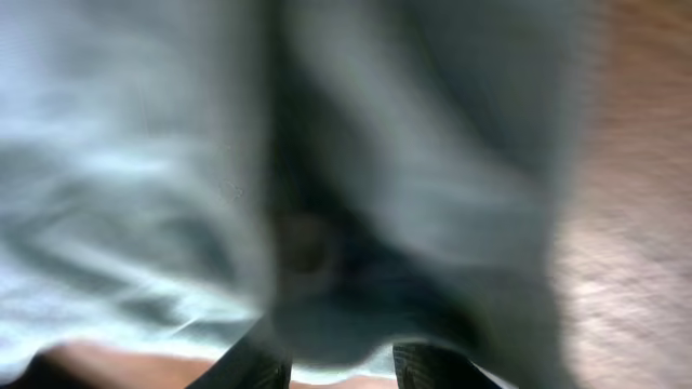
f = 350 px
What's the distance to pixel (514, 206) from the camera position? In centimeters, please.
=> Somewhere near 8.3 centimeters.
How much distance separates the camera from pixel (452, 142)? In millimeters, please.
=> About 80 millimeters from the camera.
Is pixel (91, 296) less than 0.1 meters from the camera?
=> No.
